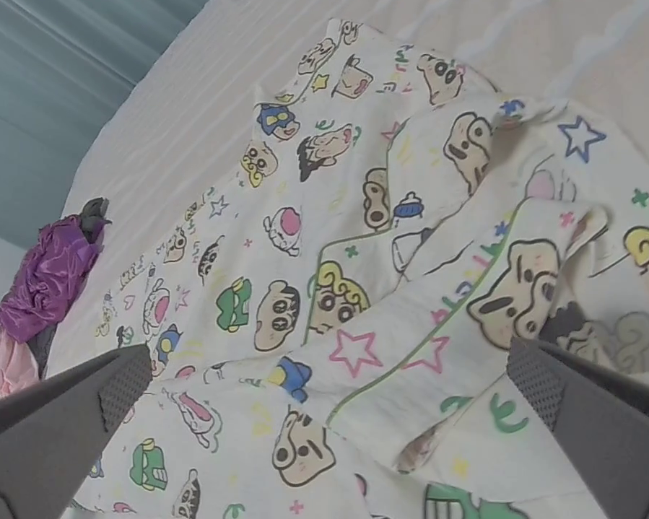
### What distance is the spot at pixel x=385, y=269 from the camera at? Report lengths in cm. Reply in plain English.
The spot at pixel x=385, y=269 appears at a camera distance of 22.7 cm.

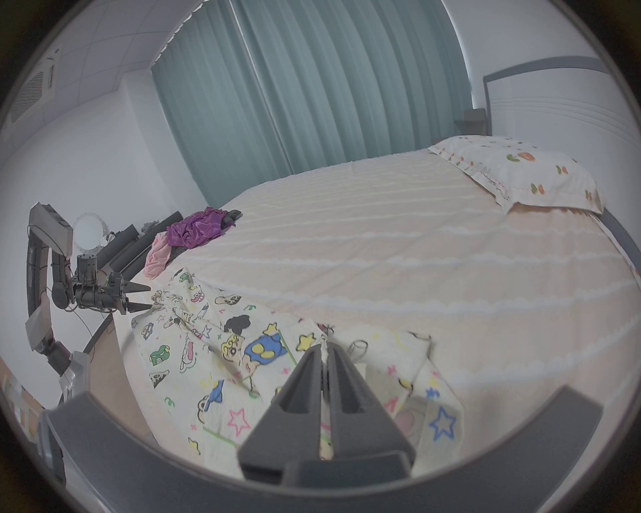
### What distance is the spot at pixel x=203, y=252 from the camera at? Report lengths in cm. Reply in plain English.
The spot at pixel x=203, y=252 appears at a camera distance of 55.1 cm.

